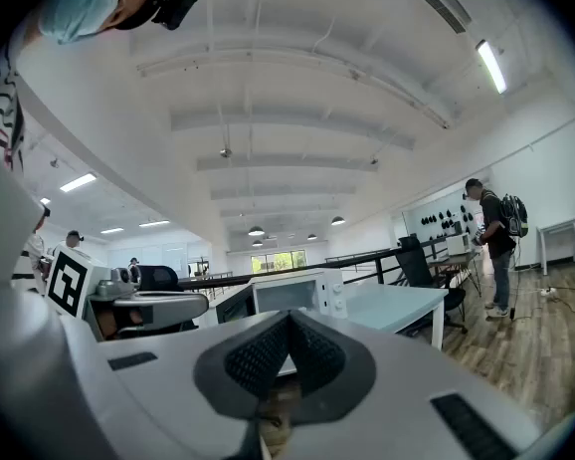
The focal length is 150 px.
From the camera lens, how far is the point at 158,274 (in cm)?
78.6

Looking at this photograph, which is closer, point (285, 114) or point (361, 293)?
point (361, 293)

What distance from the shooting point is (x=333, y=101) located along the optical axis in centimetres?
219.9

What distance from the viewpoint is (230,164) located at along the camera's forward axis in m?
3.395

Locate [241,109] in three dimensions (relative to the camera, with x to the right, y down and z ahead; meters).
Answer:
(-0.809, -2.116, 2.162)

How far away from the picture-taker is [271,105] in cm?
222.2

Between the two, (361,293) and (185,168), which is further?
(185,168)

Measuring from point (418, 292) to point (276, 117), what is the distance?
3237 mm

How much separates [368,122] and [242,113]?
104.67 inches

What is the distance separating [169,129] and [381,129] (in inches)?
174.60

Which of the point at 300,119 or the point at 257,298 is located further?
the point at 300,119

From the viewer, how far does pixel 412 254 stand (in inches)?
58.36

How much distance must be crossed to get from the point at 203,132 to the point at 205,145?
38.4 cm

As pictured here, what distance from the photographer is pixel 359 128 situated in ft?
9.366

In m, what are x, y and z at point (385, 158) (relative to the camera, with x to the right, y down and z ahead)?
(2.986, -2.202, 3.870)

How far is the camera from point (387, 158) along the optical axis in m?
3.899

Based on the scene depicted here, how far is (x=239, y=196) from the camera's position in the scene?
4552 millimetres

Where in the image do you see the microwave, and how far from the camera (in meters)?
[291,295], 0.903 meters
